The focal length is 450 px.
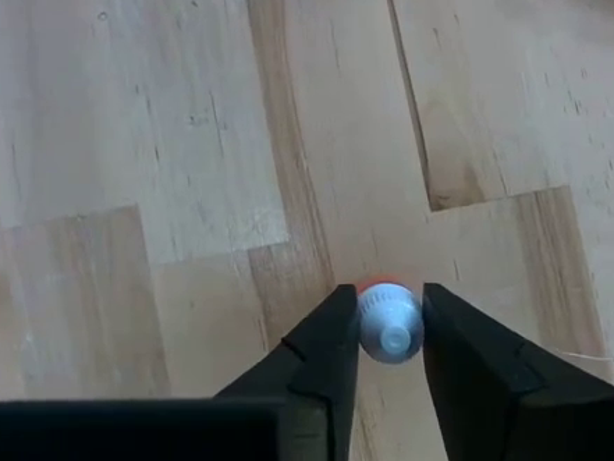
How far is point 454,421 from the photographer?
0.080 m

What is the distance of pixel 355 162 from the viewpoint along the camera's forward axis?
0.138 m

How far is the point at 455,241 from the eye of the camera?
0.133 metres

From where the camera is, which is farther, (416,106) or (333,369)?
(416,106)

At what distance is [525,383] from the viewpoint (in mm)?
58

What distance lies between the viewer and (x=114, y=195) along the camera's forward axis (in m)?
0.146

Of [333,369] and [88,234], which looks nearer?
[333,369]

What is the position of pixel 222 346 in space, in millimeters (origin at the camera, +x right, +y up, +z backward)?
(-25, -35, -140)

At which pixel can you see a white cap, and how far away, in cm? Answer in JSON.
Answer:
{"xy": [386, 325], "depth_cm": 9.5}

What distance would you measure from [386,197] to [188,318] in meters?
0.070

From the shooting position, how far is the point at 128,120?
146 mm

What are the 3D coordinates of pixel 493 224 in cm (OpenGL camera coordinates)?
(5.7, 0.2, -13.2)

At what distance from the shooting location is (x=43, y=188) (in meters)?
0.148

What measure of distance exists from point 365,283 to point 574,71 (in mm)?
92

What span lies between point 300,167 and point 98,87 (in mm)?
68

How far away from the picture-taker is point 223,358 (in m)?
0.139

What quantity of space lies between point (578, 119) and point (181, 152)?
0.403ft
